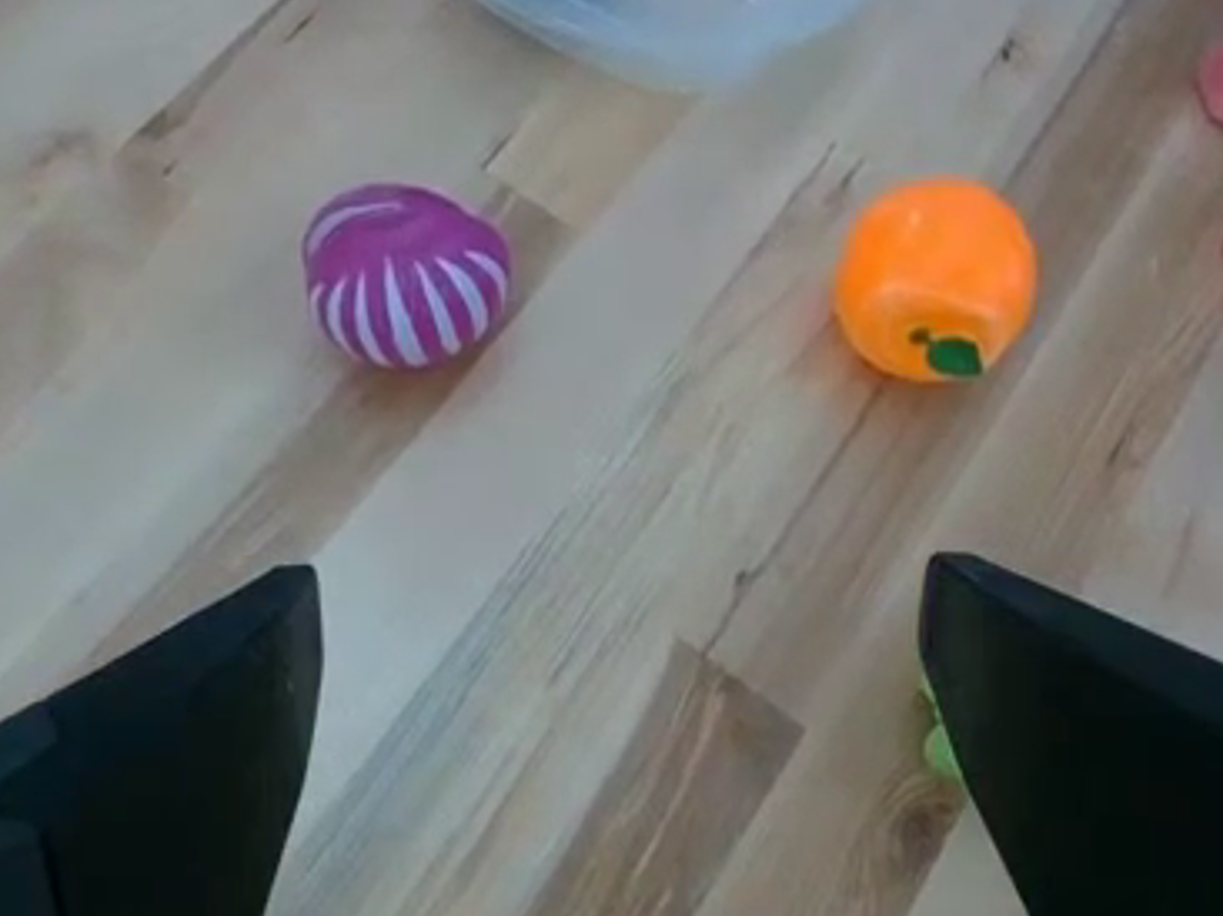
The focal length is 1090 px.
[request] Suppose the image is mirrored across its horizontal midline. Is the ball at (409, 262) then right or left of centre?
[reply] left
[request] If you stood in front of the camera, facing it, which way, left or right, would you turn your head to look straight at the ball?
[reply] right
